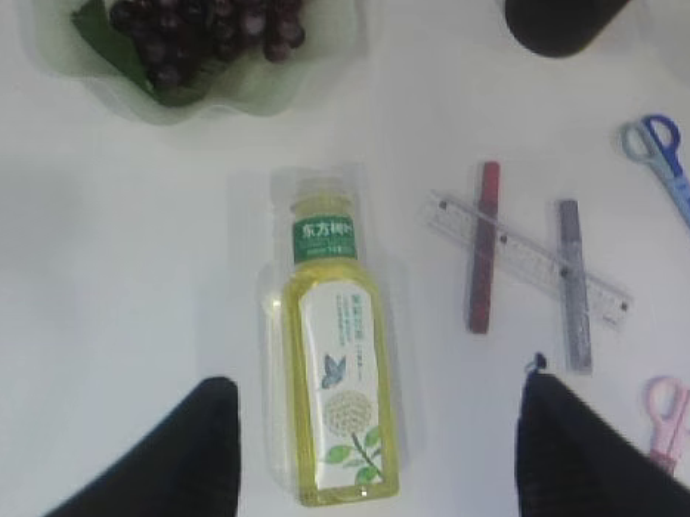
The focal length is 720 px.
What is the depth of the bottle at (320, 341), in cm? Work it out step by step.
Real span ≈ 5.8 cm
Opposite edges: (286, 345), (383, 336)
Apparent span = √((383 − 286)² + (345 − 336)²) = 97 px
Distance = focal length × real span / apparent span = 720 × 5.8 / 97 = 43.1 cm
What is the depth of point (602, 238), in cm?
54.8
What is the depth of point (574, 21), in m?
0.54
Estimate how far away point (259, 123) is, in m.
0.52
